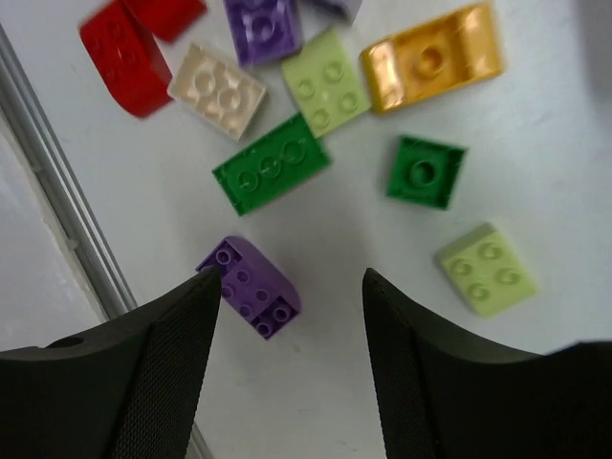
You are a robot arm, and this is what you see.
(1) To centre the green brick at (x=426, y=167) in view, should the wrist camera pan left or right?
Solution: right
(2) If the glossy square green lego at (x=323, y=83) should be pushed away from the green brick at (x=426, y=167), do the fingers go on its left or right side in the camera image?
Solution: right
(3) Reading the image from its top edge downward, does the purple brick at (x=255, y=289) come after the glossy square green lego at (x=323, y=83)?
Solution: yes
